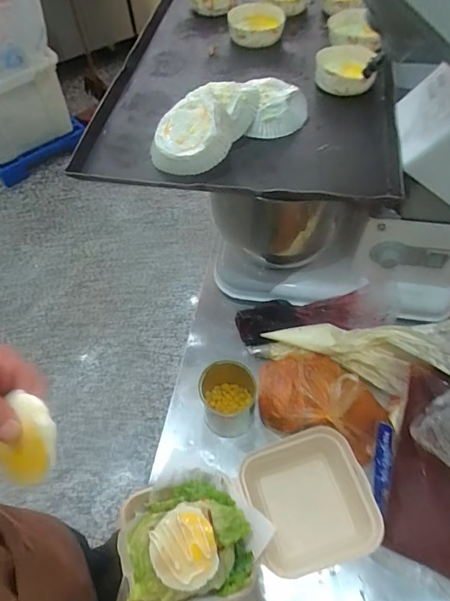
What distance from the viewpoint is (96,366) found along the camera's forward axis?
1.547m

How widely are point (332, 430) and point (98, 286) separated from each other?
4.520 ft

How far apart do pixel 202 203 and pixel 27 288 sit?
835 mm

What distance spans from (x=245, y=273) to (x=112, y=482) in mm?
936

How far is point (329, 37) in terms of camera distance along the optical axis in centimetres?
74.0

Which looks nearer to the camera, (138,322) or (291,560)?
(291,560)

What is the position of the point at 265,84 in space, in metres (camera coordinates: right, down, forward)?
(0.060, -0.325, 0.640)

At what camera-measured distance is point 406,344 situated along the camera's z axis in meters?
0.588

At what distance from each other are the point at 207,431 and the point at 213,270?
27.5cm

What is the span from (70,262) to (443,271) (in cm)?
155.6

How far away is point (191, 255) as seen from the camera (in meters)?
1.827

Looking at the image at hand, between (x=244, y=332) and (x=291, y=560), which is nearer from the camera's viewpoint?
(x=291, y=560)

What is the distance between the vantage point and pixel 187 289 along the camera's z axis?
1.713 m

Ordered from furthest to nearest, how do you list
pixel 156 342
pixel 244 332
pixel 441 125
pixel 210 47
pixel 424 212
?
pixel 156 342, pixel 210 47, pixel 244 332, pixel 424 212, pixel 441 125

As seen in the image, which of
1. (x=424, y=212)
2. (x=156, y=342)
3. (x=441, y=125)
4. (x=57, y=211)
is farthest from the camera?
(x=57, y=211)

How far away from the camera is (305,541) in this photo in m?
0.532

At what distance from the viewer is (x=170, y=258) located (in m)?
1.817

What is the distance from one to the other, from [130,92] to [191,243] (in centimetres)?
125.3

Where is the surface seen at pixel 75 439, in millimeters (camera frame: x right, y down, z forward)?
(-494, 457, 1402)

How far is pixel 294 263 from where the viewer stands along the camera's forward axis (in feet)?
2.161

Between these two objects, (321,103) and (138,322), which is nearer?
(321,103)

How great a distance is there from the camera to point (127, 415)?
4.723ft

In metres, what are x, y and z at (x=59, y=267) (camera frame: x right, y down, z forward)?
(-0.701, -0.138, 1.803)
